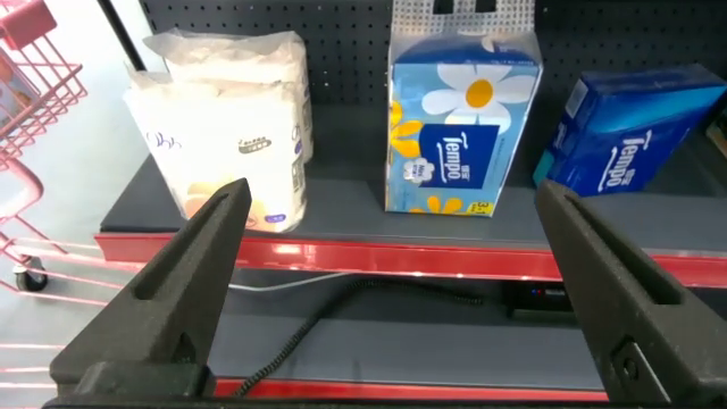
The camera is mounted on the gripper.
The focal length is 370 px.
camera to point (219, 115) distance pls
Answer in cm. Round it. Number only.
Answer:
36
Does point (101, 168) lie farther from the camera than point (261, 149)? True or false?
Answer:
true
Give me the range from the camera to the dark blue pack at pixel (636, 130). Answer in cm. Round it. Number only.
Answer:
42
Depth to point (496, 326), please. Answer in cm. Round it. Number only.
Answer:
78
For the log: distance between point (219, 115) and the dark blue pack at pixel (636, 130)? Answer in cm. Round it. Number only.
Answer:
44
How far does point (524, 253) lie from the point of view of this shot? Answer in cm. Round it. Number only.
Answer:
44
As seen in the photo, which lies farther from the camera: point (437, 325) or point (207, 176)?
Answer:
point (437, 325)
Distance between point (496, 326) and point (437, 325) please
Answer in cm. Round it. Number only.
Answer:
12
